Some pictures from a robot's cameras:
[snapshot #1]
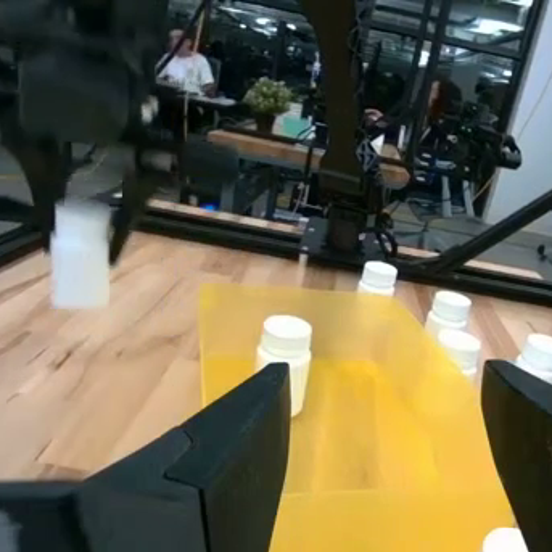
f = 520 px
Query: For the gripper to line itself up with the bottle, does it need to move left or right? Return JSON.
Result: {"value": "left"}
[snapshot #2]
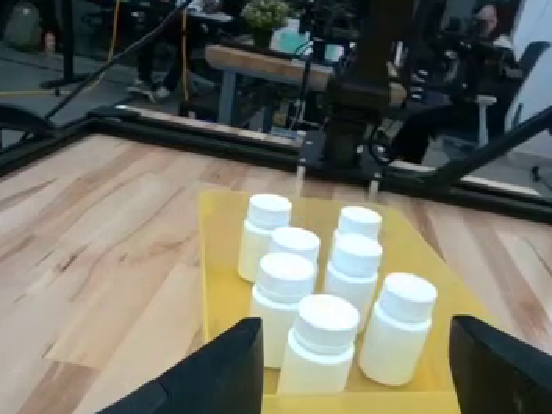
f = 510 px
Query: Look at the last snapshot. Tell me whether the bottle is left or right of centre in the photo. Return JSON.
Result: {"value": "right"}
